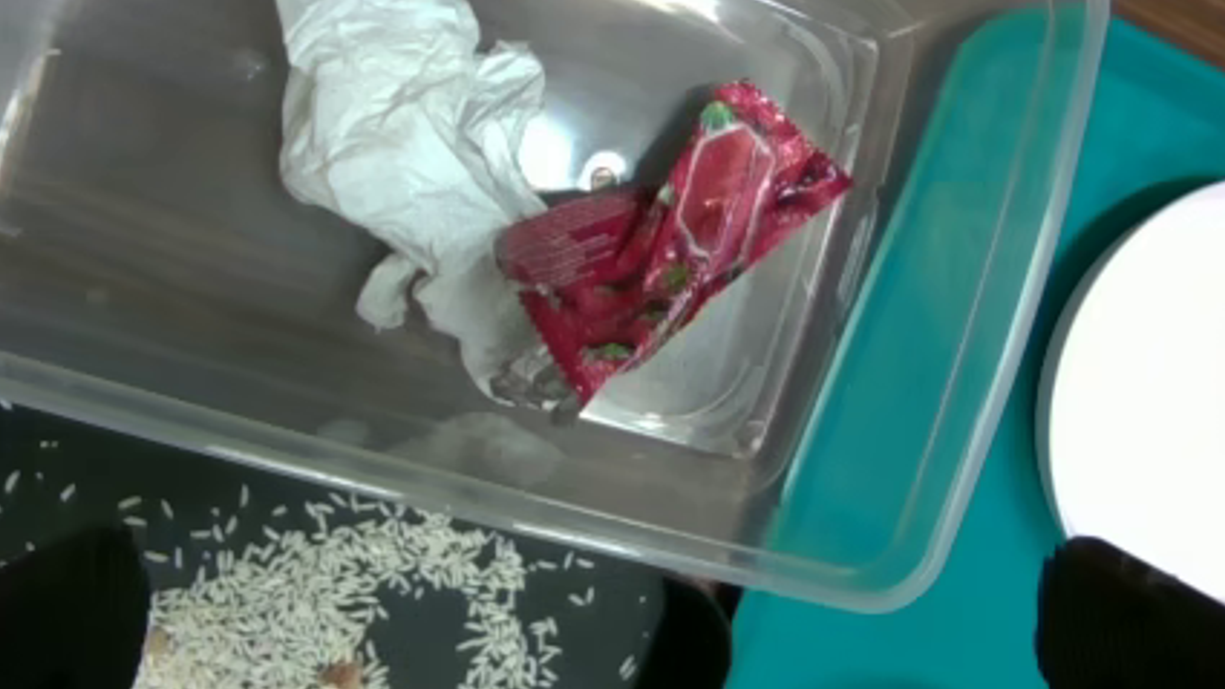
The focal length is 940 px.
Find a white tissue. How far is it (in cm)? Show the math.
Pixel: (404, 113)
Opposite edges: (284, 177), (520, 140)
Span in pixels = √((520 − 284)² + (177 − 140)²) = 239 px
True span ≈ 7.1 cm
Depth = focal length × true span ÷ span in pixels = 940 × 7.1 ÷ 239 = 27.9 cm
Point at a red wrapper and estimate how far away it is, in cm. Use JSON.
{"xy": [629, 255], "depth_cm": 29.3}
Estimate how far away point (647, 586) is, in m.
0.334
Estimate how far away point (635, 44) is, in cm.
32.9
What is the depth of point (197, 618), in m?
0.304
